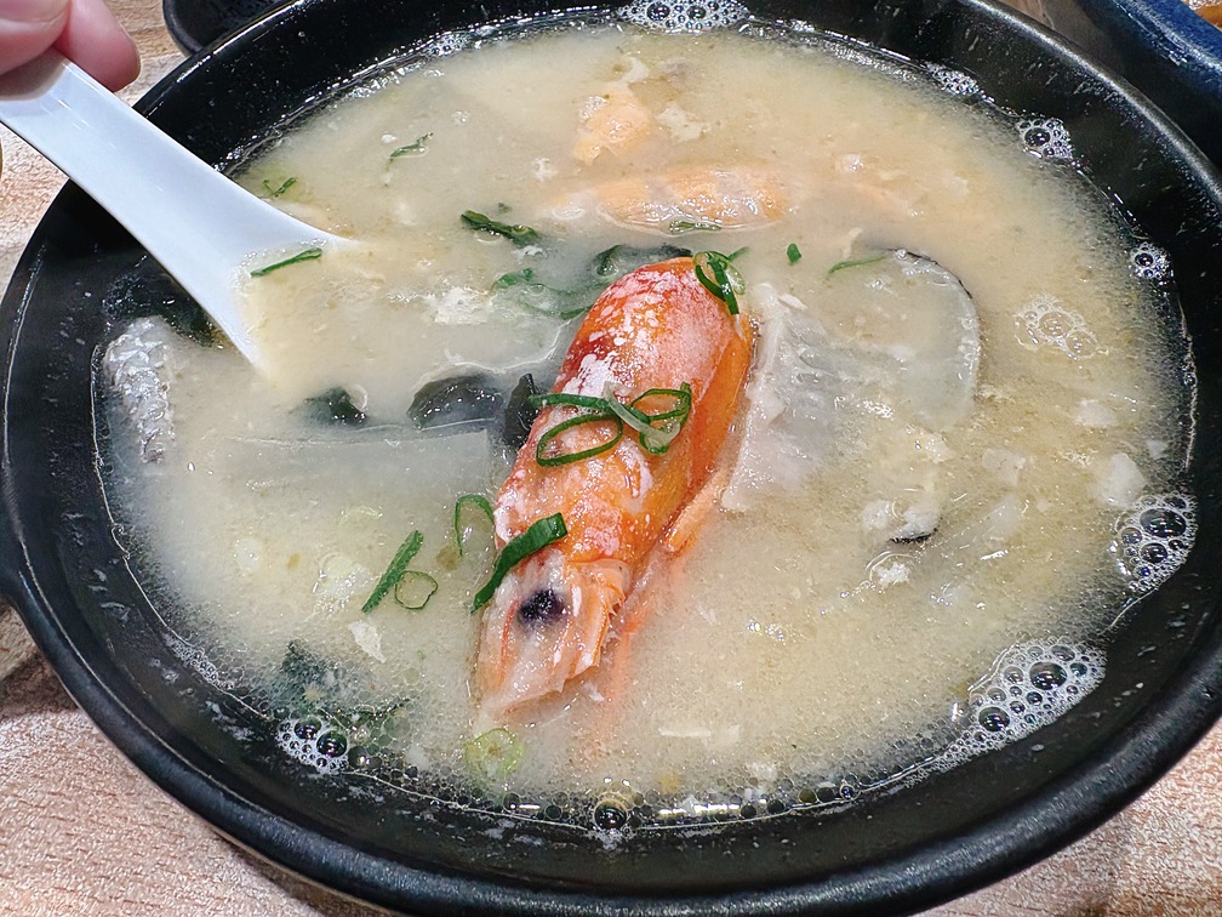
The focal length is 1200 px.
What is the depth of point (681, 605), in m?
0.19
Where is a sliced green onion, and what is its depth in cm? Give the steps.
Location: (519, 554)
Opposite edges: (470, 603), (560, 514)
Size in the image = √((560 − 470)² + (603 − 514)²) = 127 px
Actual size ≈ 1.9 cm
Depth = focal length × actual size / size in the image = 1200 × 1.9 / 127 = 18.0 cm
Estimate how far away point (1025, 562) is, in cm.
19.5
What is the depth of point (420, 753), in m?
0.18
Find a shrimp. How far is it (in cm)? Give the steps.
Location: (609, 482)
Opposite edges: (498, 717), (690, 258)
Size in the image = √((690 − 498)² + (717 − 258)²) = 498 px
Actual size ≈ 7.7 cm
Depth = focal length × actual size / size in the image = 1200 × 7.7 / 498 = 18.6 cm
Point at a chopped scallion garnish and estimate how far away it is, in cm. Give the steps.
Location: (617, 414)
Opposite edges: (540, 438), (691, 411)
Size in the image = √((691 − 540)² + (438 − 411)²) = 153 px
Actual size ≈ 2.4 cm
Depth = focal length × actual size / size in the image = 1200 × 2.4 / 153 = 18.8 cm
